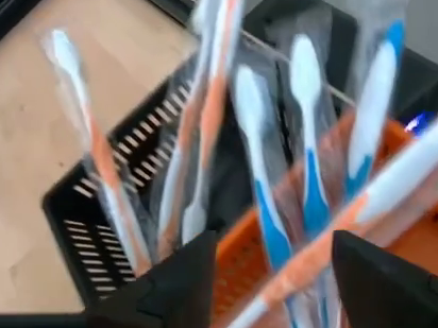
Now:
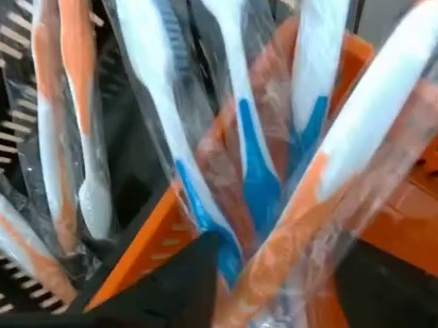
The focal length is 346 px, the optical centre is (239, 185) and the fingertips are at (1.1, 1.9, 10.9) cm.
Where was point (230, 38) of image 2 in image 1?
[306, 114]
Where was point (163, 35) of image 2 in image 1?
[260, 104]
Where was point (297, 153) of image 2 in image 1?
[345, 192]
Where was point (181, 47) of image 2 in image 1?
[270, 111]
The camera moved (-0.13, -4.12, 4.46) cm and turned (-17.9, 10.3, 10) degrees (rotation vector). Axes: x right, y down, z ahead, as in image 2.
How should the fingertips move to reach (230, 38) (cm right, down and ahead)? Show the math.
Same point in image 1: (306, 114)
Lens distortion: small
With the camera's turn undone = (306, 114) rotated by (17.9, -10.3, -10) degrees = (222, -15)
Parallax in y = -15 - 38 = -53 px
Pixels from centre = -15 - 185 = -200 px
Depth = (focal length · move down - pixels from centre · move ahead) / parallax = (346 · (-4.12) - (-200) · 4.46) / (-53) = (-1425.52 - (-892)) / (-53) = -533.52 / (-53) = 10.1 cm
Right of the camera = (x - centre x) · depth / focal length = (230 - 239) · 10.1 / 346 = -0.3 cm
Down from the camera = (y - centre y) · depth / focal length = (38 - 185) · 10.1 / 346 = -4.3 cm
Offset = (right, down, depth) - fingertips = (-0.3, -4.3, 10.1) - (1.1, 1.9, 10.9) = (-1.4, -6.2, -0.8) cm
Between the fingers? no
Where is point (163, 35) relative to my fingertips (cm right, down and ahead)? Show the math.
Same point in image 1: (260, 104)
Lens distortion: small
With the camera's turn undone = (260, 104) rotated by (17.9, -10.3, -10) degrees = (169, -22)
Parallax in y = -22 - 35 = -57 px
Pixels from centre = -22 - 185 = -207 px
Depth = (focal length · move down - pixels from centre · move ahead) / parallax = (346 · (-4.12) - (-207) · 4.46) / (-57) = (-1425.52 - (-923.22)) / (-57) = -502.3 / (-57) = 8.8 cm
Right of the camera = (x - centre x) · depth / focal length = (163 - 239) · 8.8 / 346 = -1.9 cm
Down from the camera = (y - centre y) · depth / focal length = (35 - 185) · 8.8 / 346 = -3.8 cm
Offset = (right, down, depth) - fingertips = (-1.9, -3.8, 8.8) - (1.1, 1.9, 10.9) = (-3.0, -5.7, -2.1) cm
Between the fingers? no
